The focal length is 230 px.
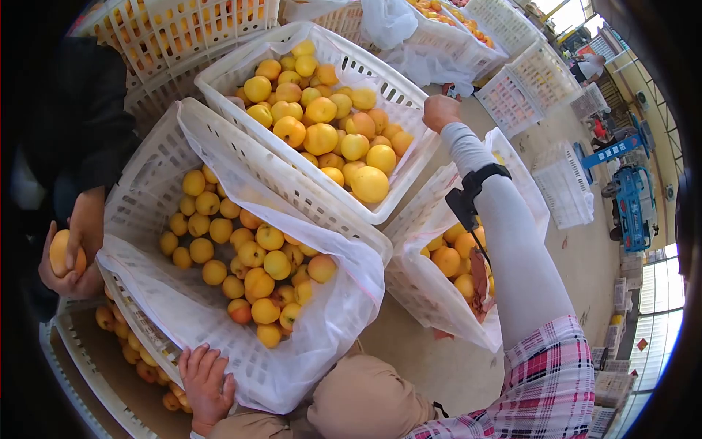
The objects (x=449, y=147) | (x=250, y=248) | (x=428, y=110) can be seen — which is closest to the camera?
(x=449, y=147)

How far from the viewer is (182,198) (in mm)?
467

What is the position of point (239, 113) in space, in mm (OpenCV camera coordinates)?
(-197, -198, 322)

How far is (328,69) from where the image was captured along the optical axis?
0.487 m

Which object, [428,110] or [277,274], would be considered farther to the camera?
[277,274]

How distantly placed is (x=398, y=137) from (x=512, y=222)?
37.0cm

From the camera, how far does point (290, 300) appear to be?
1.680ft

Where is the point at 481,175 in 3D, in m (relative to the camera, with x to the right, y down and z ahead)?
(0.173, -0.067, 0.259)

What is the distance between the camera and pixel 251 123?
0.327m

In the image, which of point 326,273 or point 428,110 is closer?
point 428,110

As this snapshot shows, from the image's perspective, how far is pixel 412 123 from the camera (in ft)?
1.754

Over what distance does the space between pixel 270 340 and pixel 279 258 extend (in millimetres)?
196

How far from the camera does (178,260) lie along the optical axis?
46.1cm

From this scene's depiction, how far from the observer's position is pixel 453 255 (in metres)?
0.460

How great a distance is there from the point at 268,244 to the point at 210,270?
0.181 m

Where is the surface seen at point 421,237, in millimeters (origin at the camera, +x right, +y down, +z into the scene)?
(117, 20, 364)

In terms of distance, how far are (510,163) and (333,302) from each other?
643 millimetres

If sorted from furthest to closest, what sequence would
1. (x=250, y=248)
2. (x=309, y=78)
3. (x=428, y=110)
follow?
(x=309, y=78) > (x=250, y=248) > (x=428, y=110)

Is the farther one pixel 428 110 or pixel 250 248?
pixel 250 248

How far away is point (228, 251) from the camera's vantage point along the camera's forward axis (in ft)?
1.899

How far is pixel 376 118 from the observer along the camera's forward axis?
513 mm

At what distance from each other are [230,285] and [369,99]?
586mm

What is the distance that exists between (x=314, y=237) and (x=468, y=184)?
24.2 centimetres
